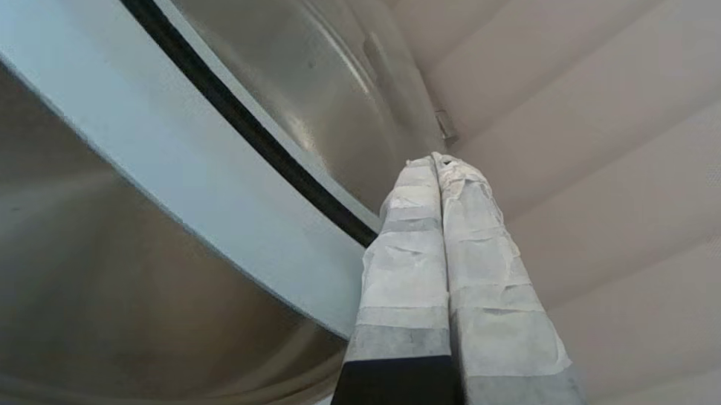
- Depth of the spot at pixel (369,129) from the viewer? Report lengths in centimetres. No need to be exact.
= 37
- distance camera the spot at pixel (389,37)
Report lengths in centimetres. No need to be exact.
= 43
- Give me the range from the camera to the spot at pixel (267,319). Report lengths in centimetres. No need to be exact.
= 30
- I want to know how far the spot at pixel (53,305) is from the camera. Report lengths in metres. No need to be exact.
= 0.25
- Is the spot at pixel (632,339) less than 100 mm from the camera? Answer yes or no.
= no
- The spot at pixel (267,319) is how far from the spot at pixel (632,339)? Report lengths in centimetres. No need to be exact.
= 25
